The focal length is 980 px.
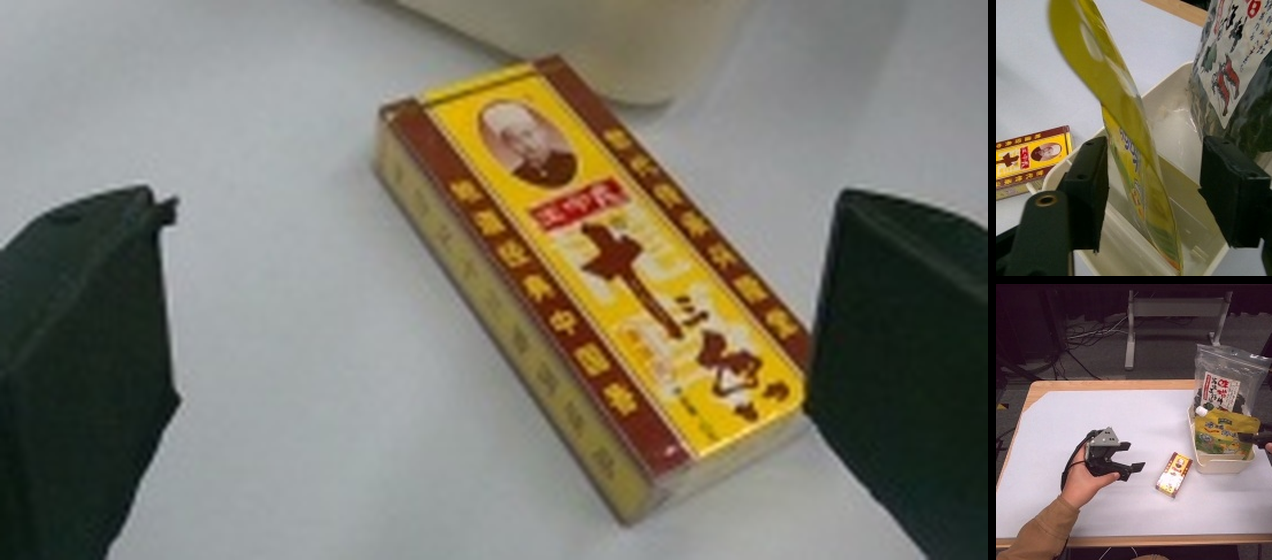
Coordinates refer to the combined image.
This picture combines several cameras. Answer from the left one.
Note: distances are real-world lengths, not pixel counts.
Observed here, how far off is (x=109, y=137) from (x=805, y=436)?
0.197m

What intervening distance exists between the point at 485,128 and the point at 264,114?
6.7 centimetres

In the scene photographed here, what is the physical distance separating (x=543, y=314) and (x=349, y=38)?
0.129 metres

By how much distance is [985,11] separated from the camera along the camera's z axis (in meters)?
0.380

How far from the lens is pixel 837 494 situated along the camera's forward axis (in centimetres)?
23.4

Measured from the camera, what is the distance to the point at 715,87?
322mm

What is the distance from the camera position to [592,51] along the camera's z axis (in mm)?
285

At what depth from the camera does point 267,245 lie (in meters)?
0.248

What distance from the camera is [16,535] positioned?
2.73 inches

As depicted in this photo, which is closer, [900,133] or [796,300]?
[796,300]

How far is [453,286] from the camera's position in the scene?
25.1 cm

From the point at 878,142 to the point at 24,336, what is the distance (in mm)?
298

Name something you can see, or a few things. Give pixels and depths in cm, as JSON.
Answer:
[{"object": "yellow box", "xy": [597, 278], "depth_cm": 23.1}]

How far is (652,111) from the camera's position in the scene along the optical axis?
309mm

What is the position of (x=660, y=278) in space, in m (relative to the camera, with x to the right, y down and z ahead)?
(0.039, 0.000, 0.235)

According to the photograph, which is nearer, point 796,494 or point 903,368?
point 903,368

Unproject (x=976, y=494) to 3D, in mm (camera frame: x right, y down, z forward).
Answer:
(41, 18, 86)

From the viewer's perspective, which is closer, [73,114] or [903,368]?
[903,368]
